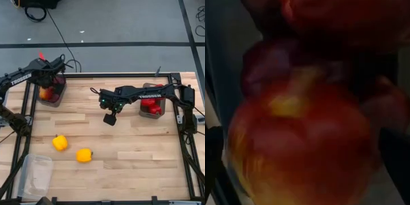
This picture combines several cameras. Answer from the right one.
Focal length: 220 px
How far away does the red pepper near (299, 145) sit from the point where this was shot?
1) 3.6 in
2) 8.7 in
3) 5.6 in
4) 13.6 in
1)
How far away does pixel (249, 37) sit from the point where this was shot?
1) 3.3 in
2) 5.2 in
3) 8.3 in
3)
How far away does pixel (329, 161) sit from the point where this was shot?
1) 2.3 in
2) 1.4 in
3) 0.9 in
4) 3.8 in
4)
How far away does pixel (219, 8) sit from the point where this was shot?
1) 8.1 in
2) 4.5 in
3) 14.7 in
1)
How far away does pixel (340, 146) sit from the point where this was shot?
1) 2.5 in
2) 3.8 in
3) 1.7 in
2)
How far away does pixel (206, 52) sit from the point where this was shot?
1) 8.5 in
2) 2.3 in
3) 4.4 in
1)
